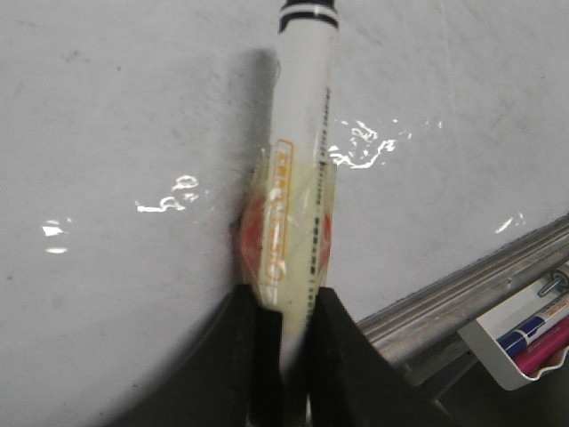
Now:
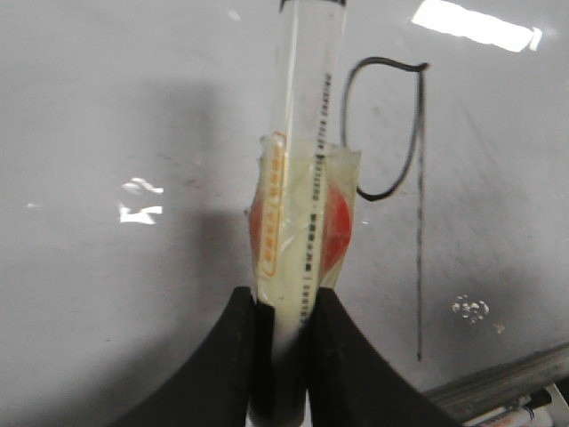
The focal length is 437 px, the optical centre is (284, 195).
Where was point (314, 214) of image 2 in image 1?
moved
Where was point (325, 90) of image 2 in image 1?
moved
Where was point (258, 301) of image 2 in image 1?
on the gripper
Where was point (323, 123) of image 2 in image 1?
moved
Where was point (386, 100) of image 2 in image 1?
out of view
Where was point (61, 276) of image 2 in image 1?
out of view
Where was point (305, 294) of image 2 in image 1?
moved
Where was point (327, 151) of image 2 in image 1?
moved
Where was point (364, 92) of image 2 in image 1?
out of view
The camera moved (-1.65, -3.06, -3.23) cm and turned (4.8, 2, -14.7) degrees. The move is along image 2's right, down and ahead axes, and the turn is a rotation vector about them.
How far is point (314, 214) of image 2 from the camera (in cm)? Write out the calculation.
Same point in image 1: it moved, so can't triangulate
Depth: about 10.1 cm
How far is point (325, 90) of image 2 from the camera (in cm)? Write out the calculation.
Same point in image 1: it moved, so can't triangulate
Depth: about 9.9 cm
